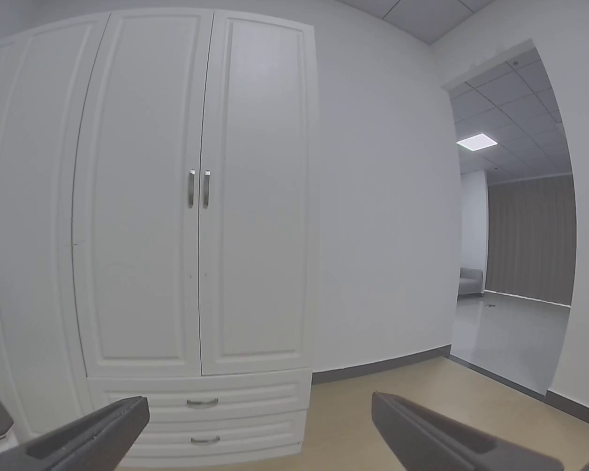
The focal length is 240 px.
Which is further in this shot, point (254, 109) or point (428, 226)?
point (428, 226)

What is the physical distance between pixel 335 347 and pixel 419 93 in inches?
83.52

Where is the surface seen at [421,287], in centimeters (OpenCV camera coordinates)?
(98.5, 36.6, 176.0)

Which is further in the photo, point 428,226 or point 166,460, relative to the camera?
point 428,226

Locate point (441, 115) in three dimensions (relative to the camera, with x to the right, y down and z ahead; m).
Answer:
(1.306, -1.078, 1.960)

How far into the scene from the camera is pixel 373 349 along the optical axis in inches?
62.34

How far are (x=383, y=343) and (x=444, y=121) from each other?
1945mm

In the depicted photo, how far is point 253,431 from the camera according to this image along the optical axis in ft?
2.358

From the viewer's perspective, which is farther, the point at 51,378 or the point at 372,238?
the point at 372,238

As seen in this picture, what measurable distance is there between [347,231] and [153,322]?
1202 mm

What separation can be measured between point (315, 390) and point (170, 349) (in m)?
1.074

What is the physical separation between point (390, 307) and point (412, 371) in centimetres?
57.1

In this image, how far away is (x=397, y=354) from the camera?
65.71 inches

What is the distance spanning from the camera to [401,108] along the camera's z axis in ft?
5.783

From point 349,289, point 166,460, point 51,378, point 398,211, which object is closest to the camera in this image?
point 51,378

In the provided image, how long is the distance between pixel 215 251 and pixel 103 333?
44.9 centimetres

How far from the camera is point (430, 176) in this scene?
6.012 feet

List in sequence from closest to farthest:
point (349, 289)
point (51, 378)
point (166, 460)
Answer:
point (51, 378), point (166, 460), point (349, 289)

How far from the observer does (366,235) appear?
1.569m

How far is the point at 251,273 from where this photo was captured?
0.749m

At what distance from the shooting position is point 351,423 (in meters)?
1.017

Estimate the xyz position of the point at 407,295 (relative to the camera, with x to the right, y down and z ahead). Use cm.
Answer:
(84.4, 41.0, 170.1)

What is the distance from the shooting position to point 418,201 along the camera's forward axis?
1.761m
